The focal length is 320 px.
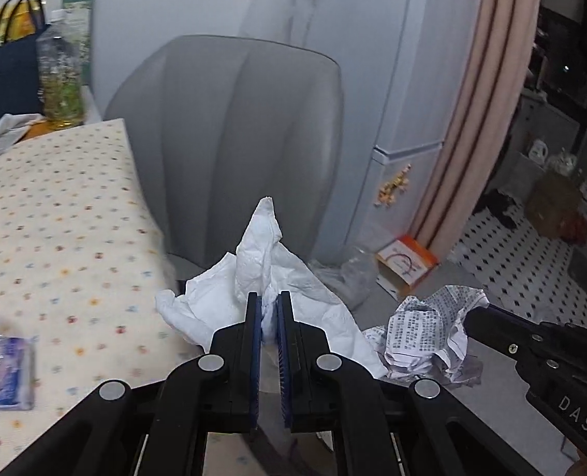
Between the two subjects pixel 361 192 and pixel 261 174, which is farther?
pixel 361 192

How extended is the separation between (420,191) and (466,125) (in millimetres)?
346

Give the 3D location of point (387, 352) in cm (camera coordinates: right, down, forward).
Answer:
(4.9, 5.9, 15.1)

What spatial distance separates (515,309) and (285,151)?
151.6 cm

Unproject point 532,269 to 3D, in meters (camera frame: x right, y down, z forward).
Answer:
(1.516, 0.219, 1.588)

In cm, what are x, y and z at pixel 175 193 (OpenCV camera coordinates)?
(-23.6, -9.0, 60.6)

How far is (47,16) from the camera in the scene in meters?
0.518

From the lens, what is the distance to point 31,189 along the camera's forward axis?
310 millimetres

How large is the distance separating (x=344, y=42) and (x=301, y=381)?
103.7 centimetres

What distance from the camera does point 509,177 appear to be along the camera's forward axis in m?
2.317

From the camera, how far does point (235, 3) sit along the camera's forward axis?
0.857 metres

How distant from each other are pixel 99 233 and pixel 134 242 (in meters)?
0.043

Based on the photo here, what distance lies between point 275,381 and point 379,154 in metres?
0.924

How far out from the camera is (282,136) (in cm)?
46.9

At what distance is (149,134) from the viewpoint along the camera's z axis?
1.792 feet

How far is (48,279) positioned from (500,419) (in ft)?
4.479

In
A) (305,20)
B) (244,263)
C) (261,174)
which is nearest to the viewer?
(244,263)

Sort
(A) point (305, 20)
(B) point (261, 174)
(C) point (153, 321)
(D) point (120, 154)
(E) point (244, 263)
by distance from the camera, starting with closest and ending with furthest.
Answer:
(E) point (244, 263)
(C) point (153, 321)
(D) point (120, 154)
(B) point (261, 174)
(A) point (305, 20)

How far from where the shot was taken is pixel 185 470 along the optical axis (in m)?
0.043

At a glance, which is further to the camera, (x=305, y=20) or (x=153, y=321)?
(x=305, y=20)

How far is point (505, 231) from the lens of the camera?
1863mm

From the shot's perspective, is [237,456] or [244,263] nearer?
[244,263]

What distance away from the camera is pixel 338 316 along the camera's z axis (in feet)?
0.459
